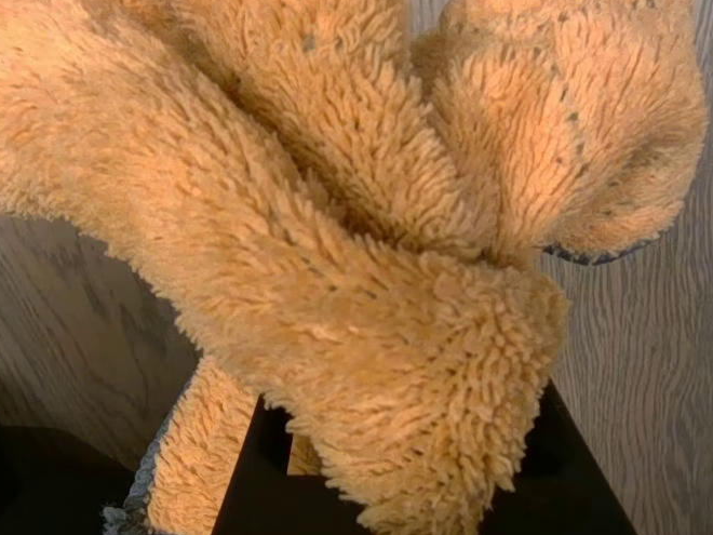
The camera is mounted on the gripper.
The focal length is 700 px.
Question: the depth at the point at (116, 288) in inches? Number only.
Answer: 18.7

Question: Report the depth value at the point at (613, 295). In inches, please. Number only.
Answer: 19.0

Question: Judging from the image, how far is the point at (685, 345) from the point at (657, 429) in inches? Number only.
Answer: 3.0

Question: Which is farther away in this picture, the point at (657, 429) or the point at (16, 242)?
Answer: point at (657, 429)

Question: Not the pixel distance, the real one: how far is the point at (613, 295) from the point at (104, 286) in inches? Number only.
Answer: 13.9

